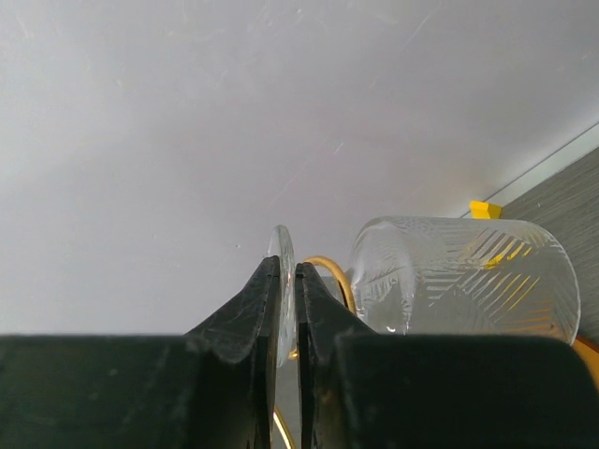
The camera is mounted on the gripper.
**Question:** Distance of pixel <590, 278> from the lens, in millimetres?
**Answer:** 379

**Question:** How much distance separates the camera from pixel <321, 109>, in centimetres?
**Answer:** 34.0

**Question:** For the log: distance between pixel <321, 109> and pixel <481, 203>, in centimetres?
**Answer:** 23.7

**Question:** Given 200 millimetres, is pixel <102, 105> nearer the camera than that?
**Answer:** no

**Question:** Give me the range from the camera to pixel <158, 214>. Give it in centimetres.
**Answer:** 42.7

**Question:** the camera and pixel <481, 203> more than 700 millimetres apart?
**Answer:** no

